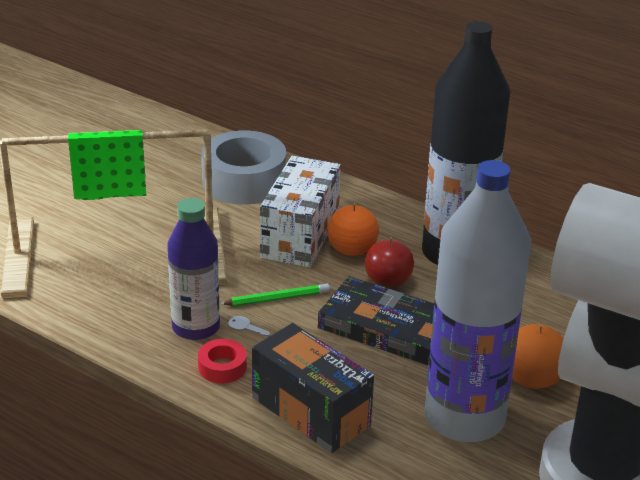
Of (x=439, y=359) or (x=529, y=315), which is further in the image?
(x=529, y=315)

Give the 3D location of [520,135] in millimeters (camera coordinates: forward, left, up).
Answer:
(3338, -526, 274)

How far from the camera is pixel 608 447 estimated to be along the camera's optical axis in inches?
48.15

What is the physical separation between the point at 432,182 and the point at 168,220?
1.177ft

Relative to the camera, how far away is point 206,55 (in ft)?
12.059

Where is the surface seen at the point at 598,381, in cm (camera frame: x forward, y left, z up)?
(117.6, -25.7, -13.1)

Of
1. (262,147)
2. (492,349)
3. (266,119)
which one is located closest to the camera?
(492,349)

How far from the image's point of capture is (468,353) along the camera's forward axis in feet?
4.178

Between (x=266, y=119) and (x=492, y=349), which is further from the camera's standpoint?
(x=266, y=119)

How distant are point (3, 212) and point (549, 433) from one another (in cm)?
77.4

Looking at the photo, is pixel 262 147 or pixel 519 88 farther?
pixel 519 88

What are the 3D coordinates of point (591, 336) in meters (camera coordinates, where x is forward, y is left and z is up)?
(1.159, -0.247, -0.088)

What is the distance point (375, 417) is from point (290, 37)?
2.547 metres

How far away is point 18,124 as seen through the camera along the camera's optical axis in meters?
1.866

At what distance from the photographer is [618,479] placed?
124.5 cm

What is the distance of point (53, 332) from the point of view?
147.4 centimetres

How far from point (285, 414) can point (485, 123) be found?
0.412m

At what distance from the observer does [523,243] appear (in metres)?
1.222

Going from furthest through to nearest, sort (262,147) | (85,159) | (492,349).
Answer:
(262,147)
(85,159)
(492,349)

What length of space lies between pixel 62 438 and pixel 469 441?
1223 mm

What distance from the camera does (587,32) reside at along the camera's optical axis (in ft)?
12.665

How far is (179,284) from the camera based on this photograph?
142.8cm

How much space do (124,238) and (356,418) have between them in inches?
18.13
